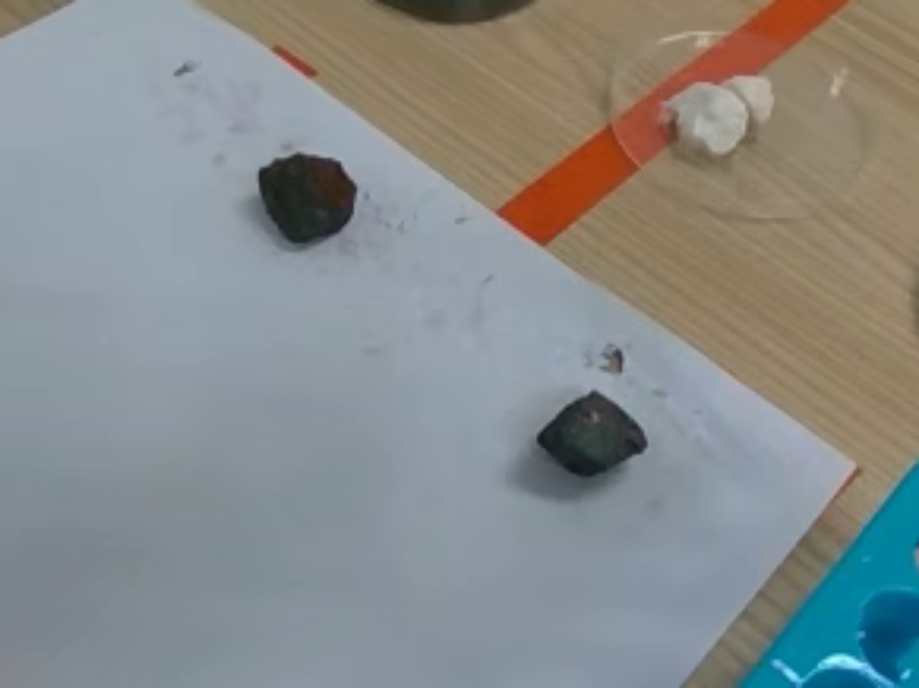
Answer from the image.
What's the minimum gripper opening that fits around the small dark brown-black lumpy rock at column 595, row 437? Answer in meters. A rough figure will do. 0.02 m
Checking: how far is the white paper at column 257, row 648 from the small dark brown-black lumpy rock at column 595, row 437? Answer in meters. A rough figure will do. 0.10 m
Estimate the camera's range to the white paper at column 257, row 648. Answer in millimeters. 293 mm
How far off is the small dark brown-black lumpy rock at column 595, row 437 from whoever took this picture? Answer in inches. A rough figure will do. 13 in
